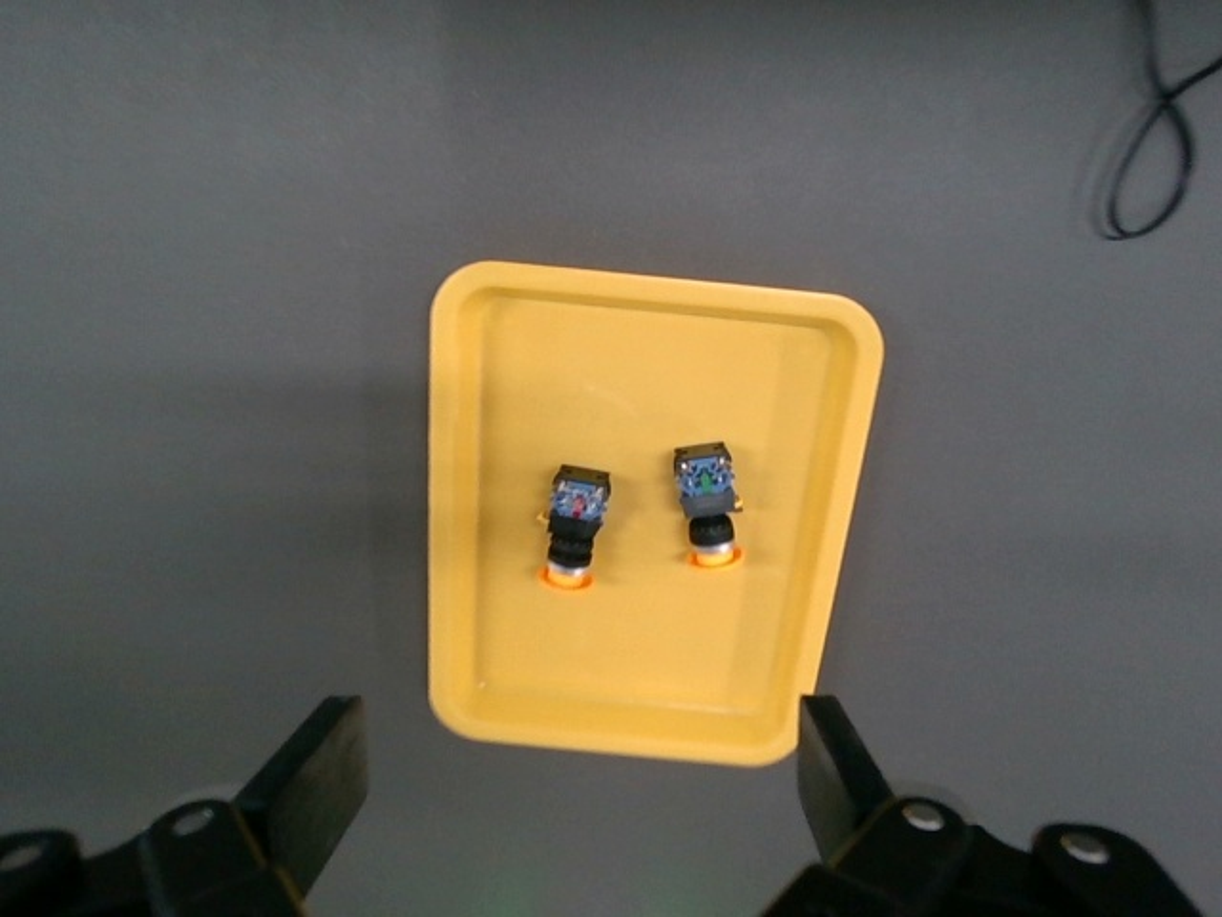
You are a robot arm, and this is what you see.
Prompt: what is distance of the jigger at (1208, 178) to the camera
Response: Not visible

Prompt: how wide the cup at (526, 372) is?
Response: Not in frame

